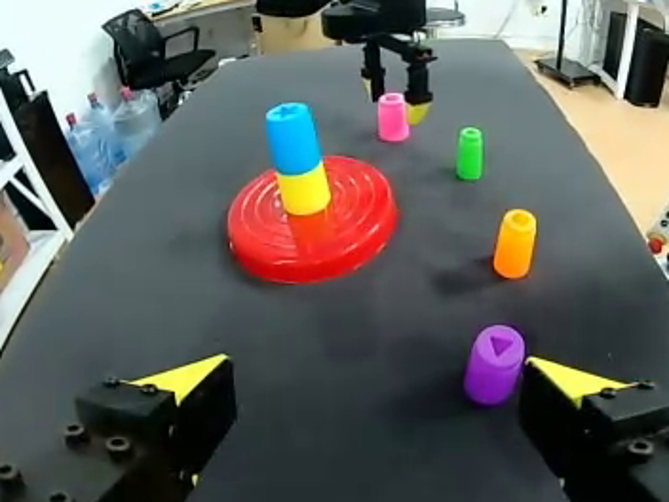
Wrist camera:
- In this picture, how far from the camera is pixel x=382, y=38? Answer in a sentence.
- As far as I can tell, pixel x=382, y=38 is 15.4 inches from the camera.
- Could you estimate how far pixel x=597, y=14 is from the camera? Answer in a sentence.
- The camera's distance to pixel x=597, y=14 comes out to 83.7 inches.
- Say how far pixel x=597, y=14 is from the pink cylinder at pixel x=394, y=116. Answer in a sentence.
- distance from pixel x=597, y=14 to the pink cylinder at pixel x=394, y=116 is roughly 116.2 inches
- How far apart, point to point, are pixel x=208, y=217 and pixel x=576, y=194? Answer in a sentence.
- The distance separating pixel x=208, y=217 and pixel x=576, y=194 is roughly 16.3 inches.
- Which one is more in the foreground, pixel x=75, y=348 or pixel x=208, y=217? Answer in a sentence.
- The nearer to the camera, of pixel x=75, y=348 and pixel x=208, y=217, is pixel x=75, y=348.
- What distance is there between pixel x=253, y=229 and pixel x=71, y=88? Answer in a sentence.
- Taking depth into account, pixel x=253, y=229 and pixel x=71, y=88 are 92.6 inches apart.
